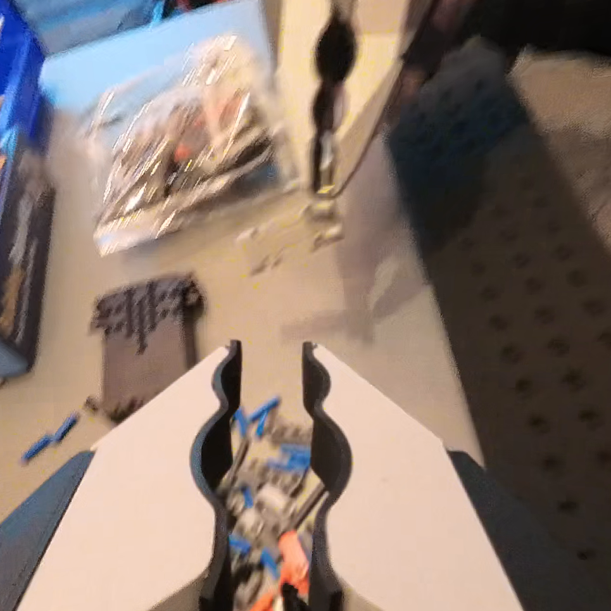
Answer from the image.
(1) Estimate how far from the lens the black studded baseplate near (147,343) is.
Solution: Close to 32.2 cm.
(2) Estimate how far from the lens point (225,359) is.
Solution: Close to 12.2 cm.
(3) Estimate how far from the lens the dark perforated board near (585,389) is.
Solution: Close to 25.6 cm.
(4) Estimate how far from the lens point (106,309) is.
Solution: Close to 34.9 cm.
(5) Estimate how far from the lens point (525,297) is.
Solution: Close to 29.9 cm.
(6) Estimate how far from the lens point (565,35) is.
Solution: Close to 37.5 cm.
